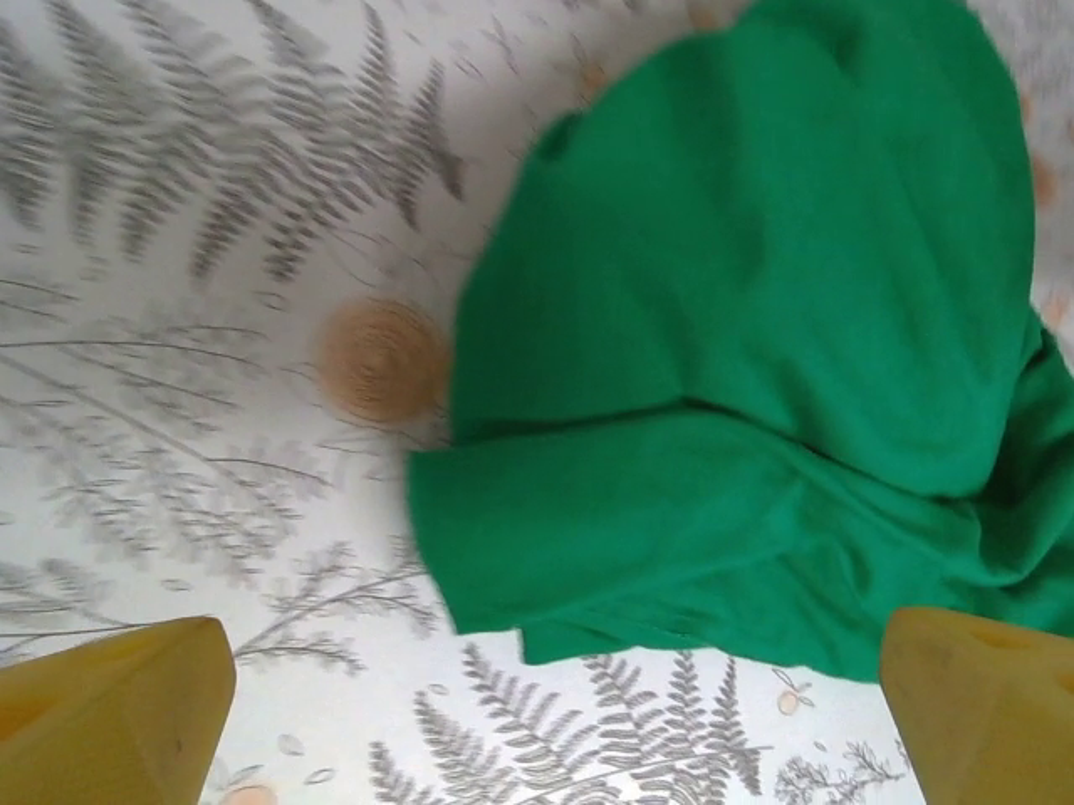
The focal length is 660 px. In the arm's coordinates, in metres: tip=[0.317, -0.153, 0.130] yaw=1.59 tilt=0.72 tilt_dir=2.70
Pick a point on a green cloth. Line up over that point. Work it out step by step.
Green cloth: at (762, 401)
Spot straight below the gripper: (438, 589)
Offset right in the picture ≈ 0.087 m
Offset up in the picture ≈ 0.050 m
Picture right, in the arm's axes = (cos(yaw), sin(yaw)) = (cos(1.59), sin(1.59)) = (-0.019, 1.000)
Picture up, in the arm's axes = (-sin(yaw), cos(yaw)) = (-1.000, -0.019)
Move = offset right × picture right + offset up × picture up = 0.087 × (-0.019, 1.000) + 0.050 × (-1.000, -0.019) = (-0.052, 0.086) m
Target = tip + move = (0.317, -0.153) + (-0.052, 0.086) = (0.265, -0.067) m
Length of the move = √((-0.052)² + 0.086²) = 0.100 m
Lined up before moving (within 0.02 m)? 0.100 ≥ 0.02, so no
